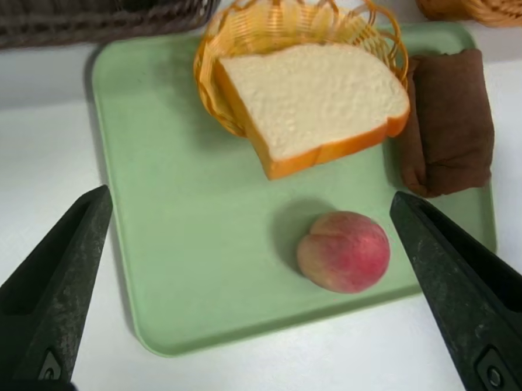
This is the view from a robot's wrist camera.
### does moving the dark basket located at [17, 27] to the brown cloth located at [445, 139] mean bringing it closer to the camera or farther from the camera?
Farther.

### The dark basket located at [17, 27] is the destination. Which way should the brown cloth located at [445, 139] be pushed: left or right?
Left.

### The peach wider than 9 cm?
No.

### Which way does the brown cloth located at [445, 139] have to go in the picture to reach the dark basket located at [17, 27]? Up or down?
Up.

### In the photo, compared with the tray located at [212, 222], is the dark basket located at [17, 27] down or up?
Up.

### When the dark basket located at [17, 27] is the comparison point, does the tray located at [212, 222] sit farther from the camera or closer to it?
Farther.

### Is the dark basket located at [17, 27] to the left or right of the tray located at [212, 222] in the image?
Left.

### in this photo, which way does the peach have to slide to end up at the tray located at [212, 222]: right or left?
Left.

